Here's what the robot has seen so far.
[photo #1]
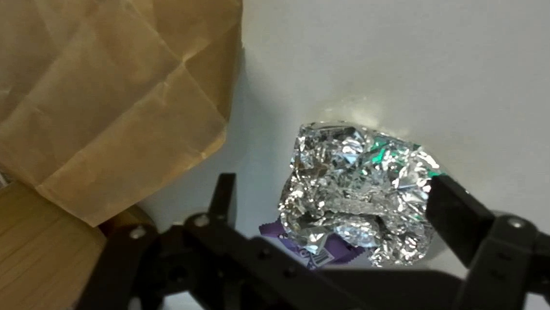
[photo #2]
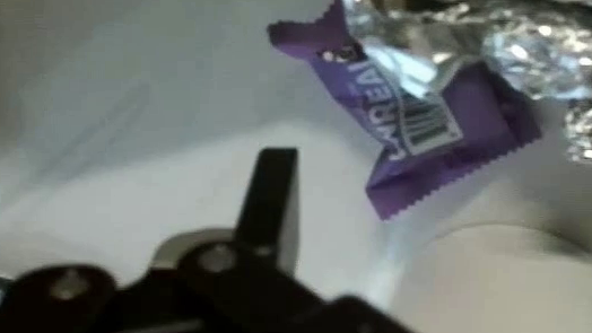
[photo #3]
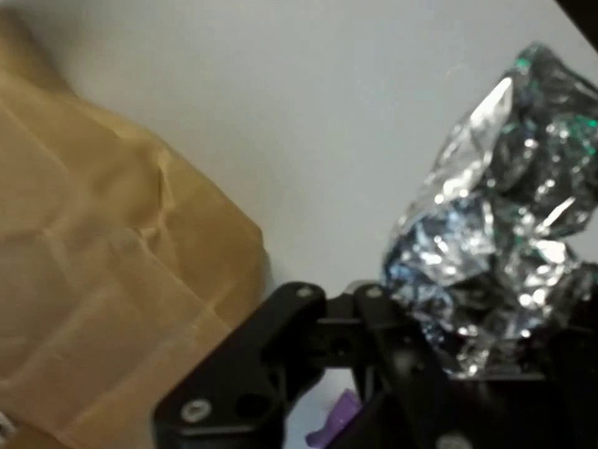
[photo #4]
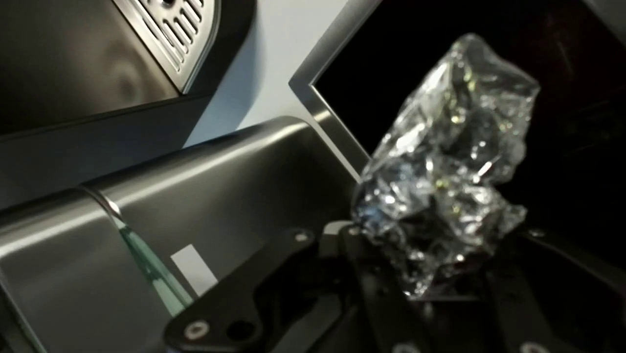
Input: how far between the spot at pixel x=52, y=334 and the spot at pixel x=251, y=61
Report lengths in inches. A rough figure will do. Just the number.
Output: 9
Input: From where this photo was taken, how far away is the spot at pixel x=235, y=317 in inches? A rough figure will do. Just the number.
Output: 3
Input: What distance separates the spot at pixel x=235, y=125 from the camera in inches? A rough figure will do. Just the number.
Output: 14
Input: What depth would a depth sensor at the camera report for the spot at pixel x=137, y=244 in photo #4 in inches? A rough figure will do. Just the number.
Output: 7
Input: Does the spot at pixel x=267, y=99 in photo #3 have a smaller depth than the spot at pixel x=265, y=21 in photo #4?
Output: Yep.
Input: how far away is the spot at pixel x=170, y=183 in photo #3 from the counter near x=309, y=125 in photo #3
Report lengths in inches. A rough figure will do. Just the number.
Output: 3
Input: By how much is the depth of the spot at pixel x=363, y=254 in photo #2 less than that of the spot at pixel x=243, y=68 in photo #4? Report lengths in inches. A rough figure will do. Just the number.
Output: 2
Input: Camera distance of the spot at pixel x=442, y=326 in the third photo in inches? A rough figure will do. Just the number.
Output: 4
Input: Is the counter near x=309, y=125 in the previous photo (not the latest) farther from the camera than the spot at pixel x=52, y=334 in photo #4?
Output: Yep.
